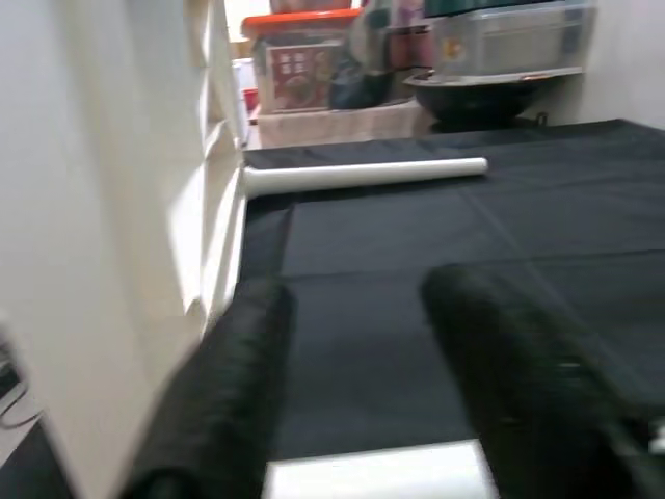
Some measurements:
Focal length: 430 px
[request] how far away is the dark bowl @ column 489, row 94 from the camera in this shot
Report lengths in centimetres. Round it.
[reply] 95
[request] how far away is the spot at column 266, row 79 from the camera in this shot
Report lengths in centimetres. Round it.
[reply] 122
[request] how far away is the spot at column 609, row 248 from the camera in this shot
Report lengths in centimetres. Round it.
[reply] 42
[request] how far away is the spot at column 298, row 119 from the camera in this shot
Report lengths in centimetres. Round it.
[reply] 125
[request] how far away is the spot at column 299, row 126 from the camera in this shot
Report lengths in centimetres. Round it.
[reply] 126
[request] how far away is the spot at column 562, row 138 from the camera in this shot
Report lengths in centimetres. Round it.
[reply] 81
